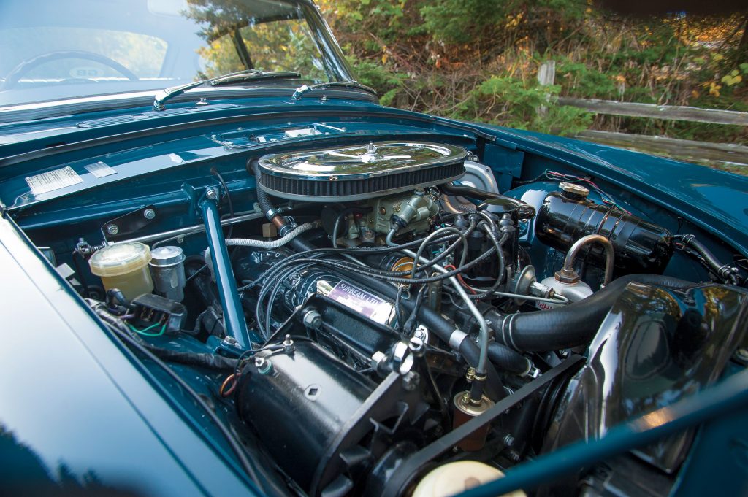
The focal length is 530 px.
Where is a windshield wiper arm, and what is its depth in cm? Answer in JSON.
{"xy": [216, 82], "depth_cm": 115.2}
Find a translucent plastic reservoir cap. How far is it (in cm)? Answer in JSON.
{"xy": [120, 258], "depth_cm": 78.0}
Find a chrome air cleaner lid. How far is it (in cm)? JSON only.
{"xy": [359, 169], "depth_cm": 85.4}
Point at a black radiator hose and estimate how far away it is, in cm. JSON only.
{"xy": [569, 317], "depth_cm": 71.8}
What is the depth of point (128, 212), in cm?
87.0
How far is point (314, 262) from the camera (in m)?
0.882
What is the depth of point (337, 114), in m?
1.228
